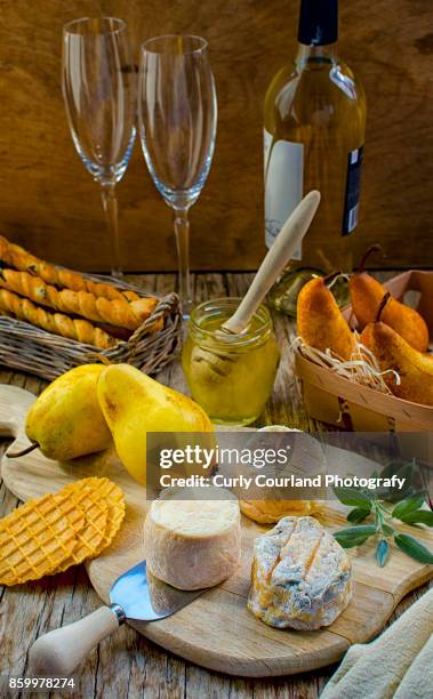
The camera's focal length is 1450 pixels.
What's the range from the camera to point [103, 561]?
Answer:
92.3 cm
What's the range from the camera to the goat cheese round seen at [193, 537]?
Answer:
88.4 cm
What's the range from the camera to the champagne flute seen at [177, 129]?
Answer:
110.5 cm
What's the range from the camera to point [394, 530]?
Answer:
93.9 cm
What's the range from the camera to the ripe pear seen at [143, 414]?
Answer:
97.7 cm
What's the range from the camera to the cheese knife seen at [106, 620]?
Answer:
85.8 cm
